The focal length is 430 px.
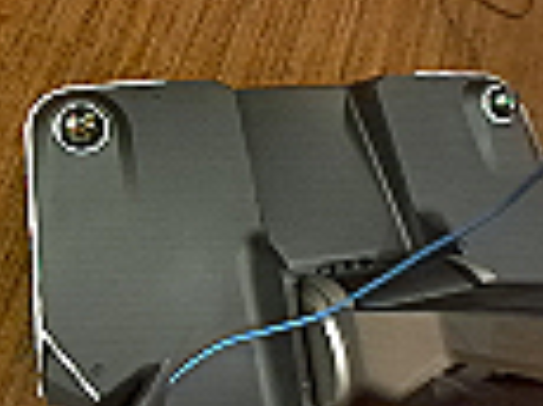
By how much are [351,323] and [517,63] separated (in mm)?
928

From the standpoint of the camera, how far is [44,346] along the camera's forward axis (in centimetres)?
37.4

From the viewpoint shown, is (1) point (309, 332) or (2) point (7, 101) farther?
(2) point (7, 101)

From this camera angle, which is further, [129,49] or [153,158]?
[129,49]

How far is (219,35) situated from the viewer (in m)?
0.799

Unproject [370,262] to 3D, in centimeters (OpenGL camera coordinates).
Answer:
(10.9, -6.6, -49.5)

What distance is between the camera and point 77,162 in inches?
16.30

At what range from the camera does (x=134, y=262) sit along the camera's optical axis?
41.6cm

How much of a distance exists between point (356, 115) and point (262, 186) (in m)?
0.167

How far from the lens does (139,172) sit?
434mm

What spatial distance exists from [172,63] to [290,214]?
1.360 ft

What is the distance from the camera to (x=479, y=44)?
1017 millimetres

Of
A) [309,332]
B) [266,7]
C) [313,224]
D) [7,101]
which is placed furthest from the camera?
[266,7]

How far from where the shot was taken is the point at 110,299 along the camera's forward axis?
0.403 metres

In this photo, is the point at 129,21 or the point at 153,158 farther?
the point at 129,21

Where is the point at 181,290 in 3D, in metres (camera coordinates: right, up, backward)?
(-0.090, -0.087, -0.421)

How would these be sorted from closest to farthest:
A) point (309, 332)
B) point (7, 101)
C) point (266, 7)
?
point (309, 332), point (7, 101), point (266, 7)

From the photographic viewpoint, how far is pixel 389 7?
937 millimetres

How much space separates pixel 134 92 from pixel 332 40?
0.552 meters

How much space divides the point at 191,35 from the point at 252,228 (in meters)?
0.482

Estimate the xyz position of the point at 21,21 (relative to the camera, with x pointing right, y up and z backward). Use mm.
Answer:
(-425, 310, -685)

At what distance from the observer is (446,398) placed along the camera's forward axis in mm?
272

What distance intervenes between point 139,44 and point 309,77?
1.101 feet
